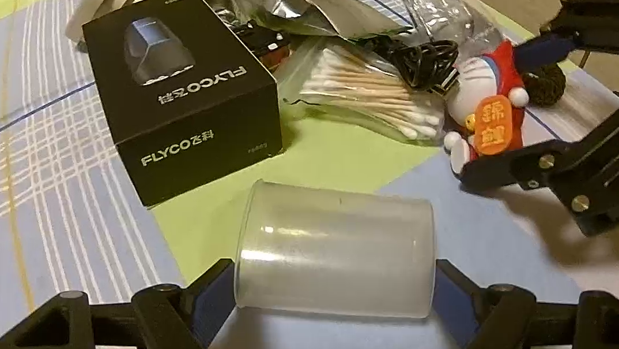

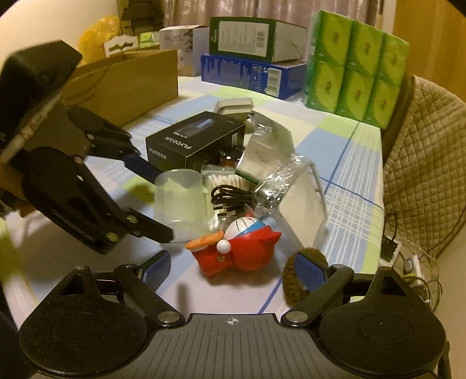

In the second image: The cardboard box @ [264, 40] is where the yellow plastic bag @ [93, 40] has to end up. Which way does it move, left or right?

right

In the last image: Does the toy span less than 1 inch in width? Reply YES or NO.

NO

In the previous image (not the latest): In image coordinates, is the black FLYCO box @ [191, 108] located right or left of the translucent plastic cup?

left

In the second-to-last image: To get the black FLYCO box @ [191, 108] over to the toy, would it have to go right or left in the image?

right

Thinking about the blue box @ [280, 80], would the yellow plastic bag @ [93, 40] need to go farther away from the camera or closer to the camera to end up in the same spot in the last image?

closer

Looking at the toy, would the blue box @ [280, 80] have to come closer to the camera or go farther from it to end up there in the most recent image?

closer

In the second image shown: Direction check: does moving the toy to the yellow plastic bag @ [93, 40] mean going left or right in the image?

left

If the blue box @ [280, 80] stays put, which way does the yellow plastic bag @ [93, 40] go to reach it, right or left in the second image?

right

